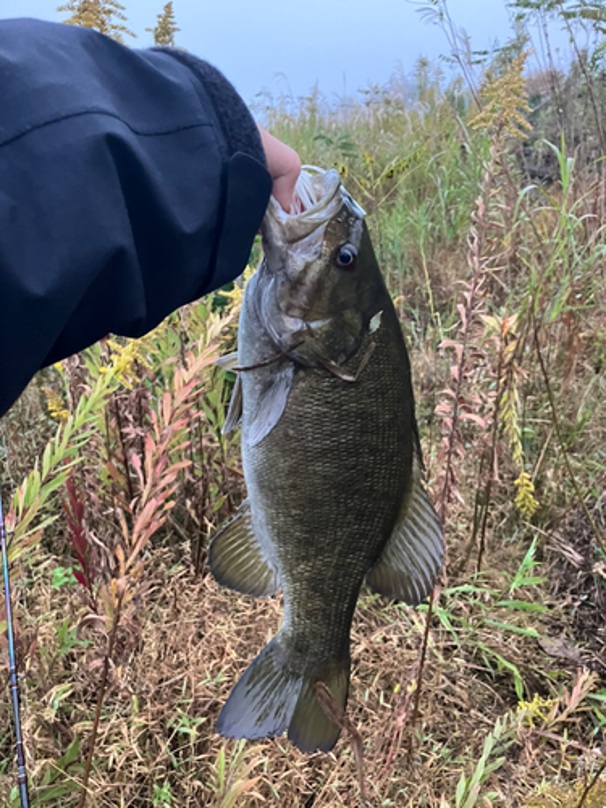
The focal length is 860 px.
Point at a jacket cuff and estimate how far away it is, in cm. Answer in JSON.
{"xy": [225, 107], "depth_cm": 58.1}
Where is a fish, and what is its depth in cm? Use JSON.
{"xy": [320, 462], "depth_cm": 63.7}
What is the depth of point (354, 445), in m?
0.633
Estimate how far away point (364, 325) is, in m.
0.642
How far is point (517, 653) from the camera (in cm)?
89.5
